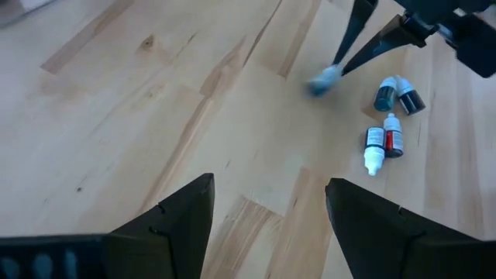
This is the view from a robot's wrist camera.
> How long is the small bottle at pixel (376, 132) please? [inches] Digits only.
1.9
